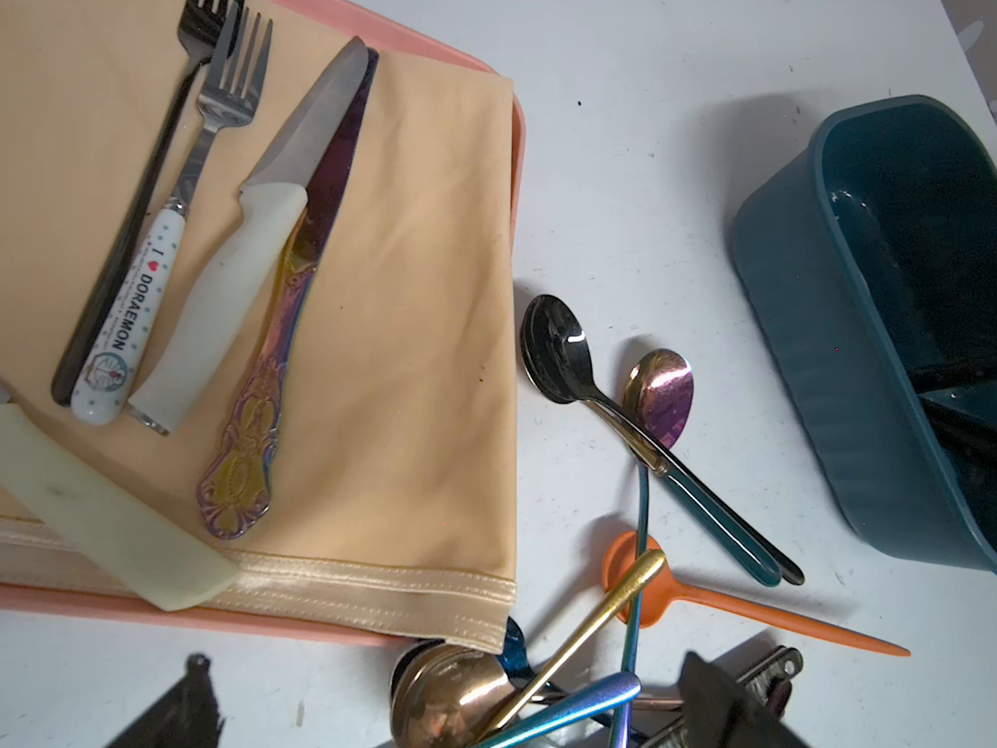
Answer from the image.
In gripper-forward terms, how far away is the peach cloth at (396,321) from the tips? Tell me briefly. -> 6.0 inches.
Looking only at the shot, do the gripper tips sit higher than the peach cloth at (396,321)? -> No.
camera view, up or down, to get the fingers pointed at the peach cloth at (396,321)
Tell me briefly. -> Needs to go up.
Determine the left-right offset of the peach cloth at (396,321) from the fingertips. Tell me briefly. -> Roughly 1.0 inches to the left.
